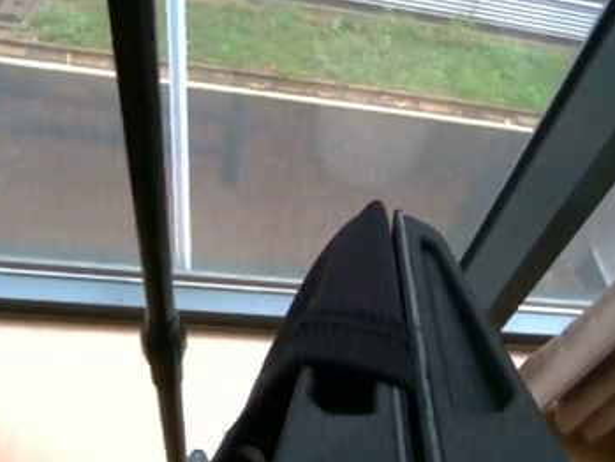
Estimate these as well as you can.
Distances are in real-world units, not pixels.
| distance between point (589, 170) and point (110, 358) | 103.8 centimeters. |
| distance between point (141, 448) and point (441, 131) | 86.4 centimeters. |
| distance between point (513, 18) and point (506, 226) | 42.0 centimeters. |
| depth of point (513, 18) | 88.8 centimeters. |
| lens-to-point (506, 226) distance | 114.1 centimeters. |
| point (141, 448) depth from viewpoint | 115.6 centimeters. |
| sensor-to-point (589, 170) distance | 89.0 centimeters. |
